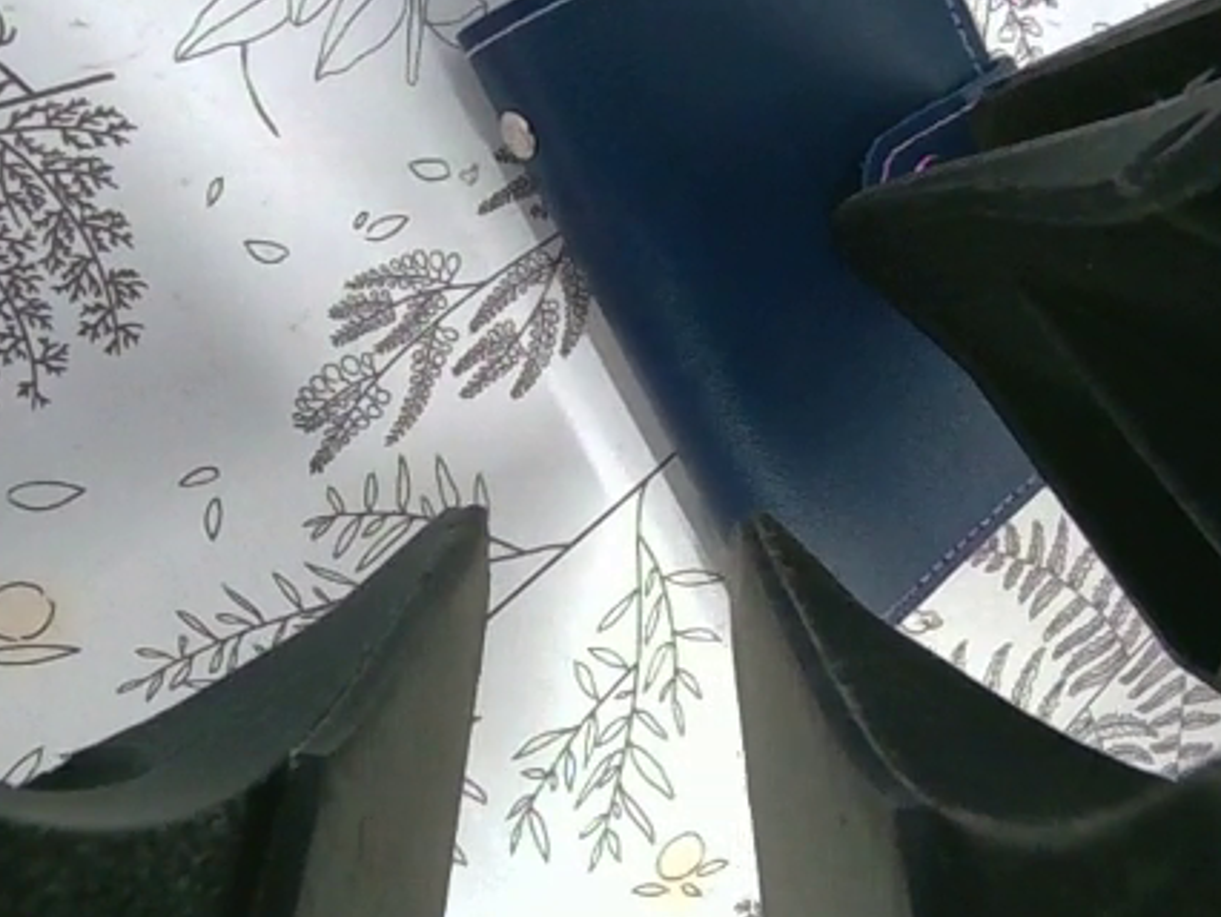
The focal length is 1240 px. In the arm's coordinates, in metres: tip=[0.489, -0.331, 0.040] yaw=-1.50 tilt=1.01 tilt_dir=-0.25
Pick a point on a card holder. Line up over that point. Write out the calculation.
Card holder: pixel (743, 67)
Spot straight below the gripper: (525, 517)
Offset right in the image ≈ 0.025 m
Offset up in the image ≈ 0.062 m
Image right, in the arm's axes = (cos(yaw), sin(yaw)) = (cos(-1.50), sin(-1.50)) = (0.071, -0.997)
Image up, in the arm's axes = (-sin(yaw), cos(yaw)) = (0.997, 0.071)
Move = offset right × image right + offset up × image up = 0.025 × (0.071, -0.997) + 0.062 × (0.997, 0.071) = (0.064, -0.021) m
Goal = tip + move = (0.489, -0.331) + (0.064, -0.021) = (0.553, -0.352) m
Distance to move = √(0.064² + (-0.021)²) = 0.067 m
Lined up already (within 0.02 m)? 0.067 ≥ 0.02, so no
